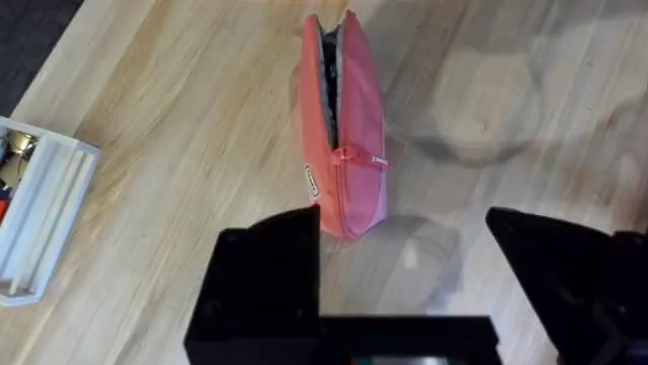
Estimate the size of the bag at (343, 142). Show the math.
Physical span: about 22.6 cm
Endpoints: (333, 31), (352, 238)
Span in the image = sqrt((352 - 333)^2 + (238 - 31)^2) = 208 px
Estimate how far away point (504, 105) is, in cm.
42.9
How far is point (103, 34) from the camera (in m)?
0.470
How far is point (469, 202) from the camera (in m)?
0.411
